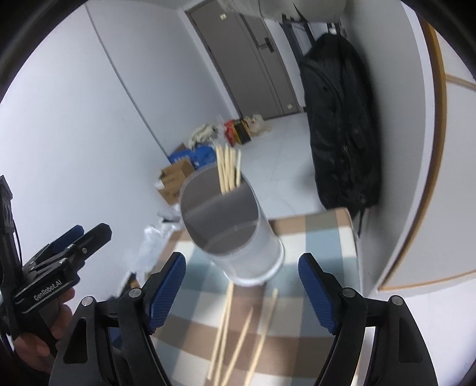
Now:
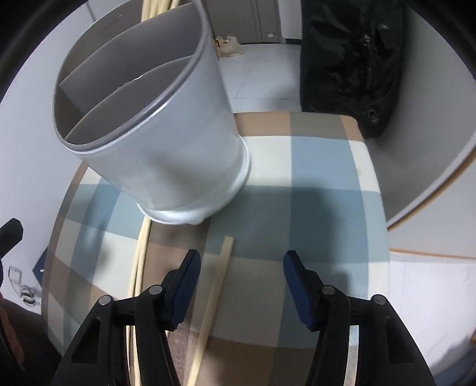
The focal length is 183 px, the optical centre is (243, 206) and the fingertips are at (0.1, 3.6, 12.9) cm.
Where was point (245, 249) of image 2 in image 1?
[283, 293]
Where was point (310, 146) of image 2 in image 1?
[317, 236]
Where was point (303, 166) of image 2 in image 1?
[312, 249]
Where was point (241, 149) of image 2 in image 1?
[279, 245]
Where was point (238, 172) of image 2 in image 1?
[279, 258]
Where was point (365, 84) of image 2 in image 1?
[351, 179]
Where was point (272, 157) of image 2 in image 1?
[296, 245]
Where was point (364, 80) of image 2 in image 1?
[350, 177]
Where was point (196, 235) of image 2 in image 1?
[259, 290]
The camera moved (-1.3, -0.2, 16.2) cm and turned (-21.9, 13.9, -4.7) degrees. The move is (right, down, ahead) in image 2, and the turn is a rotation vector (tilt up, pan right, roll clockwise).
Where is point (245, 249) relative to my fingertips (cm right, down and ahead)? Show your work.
In image 1: (283, 293)
Lens distortion: too large to triangulate
Depth by eye ≈ 13.1 cm
Right of the camera = (x − centre x) × depth ÷ focal length = (245 − 243) × 13.1 ÷ 183 = 0.1 cm
Down from the camera = (y − centre y) × depth ÷ focal length = (249 − 206) × 13.1 ÷ 183 = 3.1 cm
From the fingertips = (right, down, depth) − fingertips = (0.1, 3.1, 13.1) − (0.1, 3.6, 12.9) = (0.0, -0.5, 0.2) cm
Between the fingers? yes
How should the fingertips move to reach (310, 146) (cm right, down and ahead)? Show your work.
In image 1: (317, 236)
Lens distortion: small
Corrected for the turn = (317, 236) rotated by (21.9, -13.9, 4.7) degrees = (269, 169)
Shift in x = 269 − 310 = -41 px
Pixels from centre = 269 − 243 = 26 px
Depth = (focal length × move right − pixels from centre × move ahead) ÷ shift = (183 × (-1.3) − 26 × 16.2) ÷ (-41) = (-237.9 − 421.2) ÷ (-41) = -659.1 ÷ (-41) = 16.1 cm
Right of the camera ≈ 6.5 cm
Down from the camera ≈ -5.9 cm
From the fingertips = (right, down, depth) − fingertips = (6.5, -5.9, 16.1) − (0.1, 3.6, 12.9) = (6.4, -9.5, 3.2) cm
Between the fingers? no
